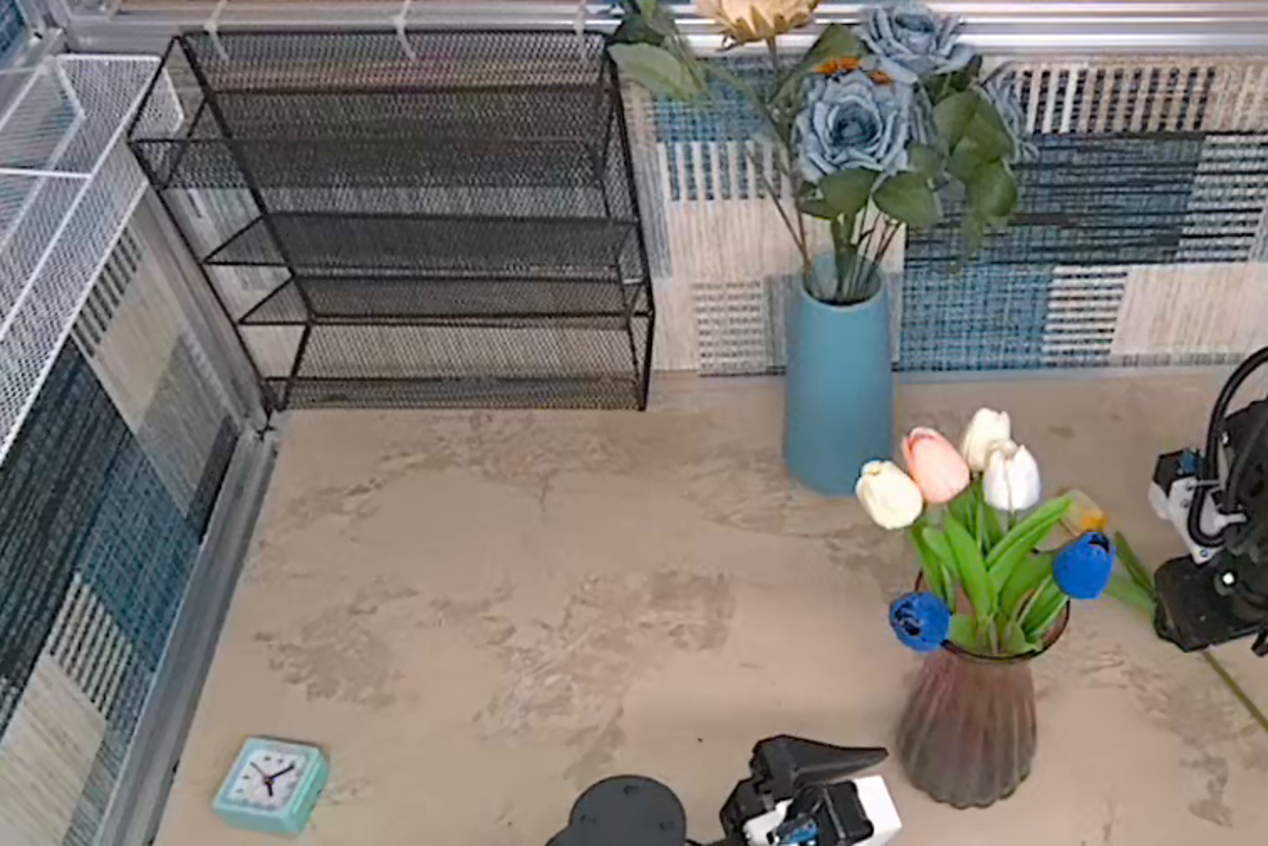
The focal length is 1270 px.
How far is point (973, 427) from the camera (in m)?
0.811
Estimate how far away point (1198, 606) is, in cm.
93.4
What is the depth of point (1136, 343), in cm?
127.5
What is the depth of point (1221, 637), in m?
0.928
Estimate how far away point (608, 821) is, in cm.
61.5
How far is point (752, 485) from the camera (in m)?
1.154
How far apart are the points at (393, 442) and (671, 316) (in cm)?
28.7
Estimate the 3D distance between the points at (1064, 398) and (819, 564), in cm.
32.9
